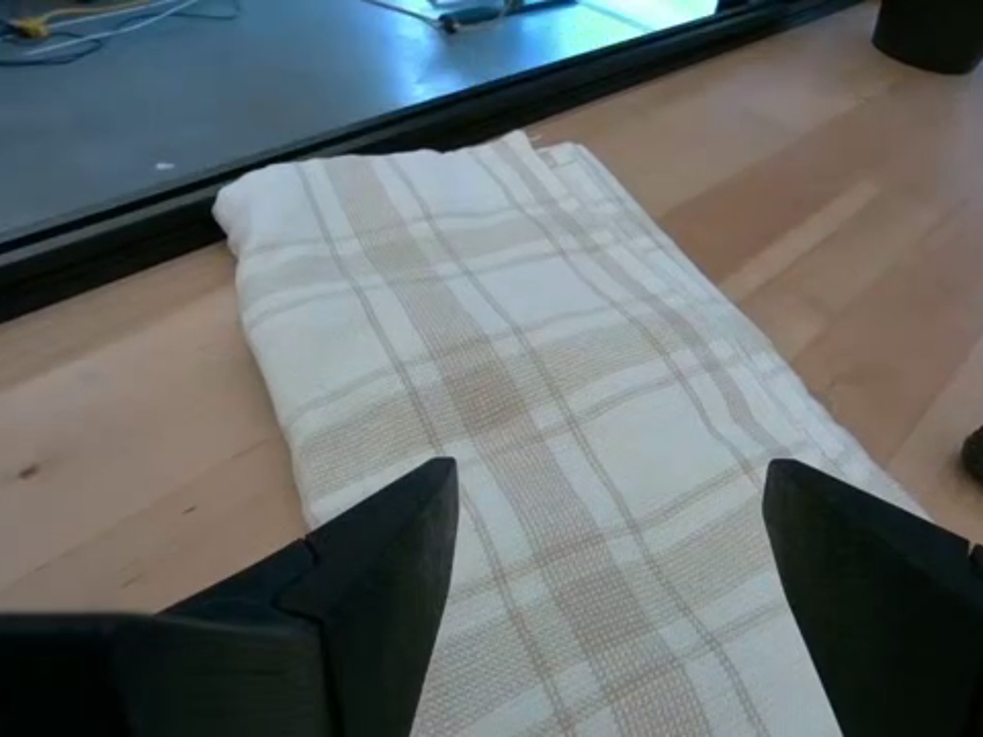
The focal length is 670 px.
Which way is the cloth near (490, 326) from the gripper, left or right?
Answer:
Left.
What advance is still needed to bring the fingertips level with the cloth near (490, 326)?
Answer:
Approximately 13.1 cm.
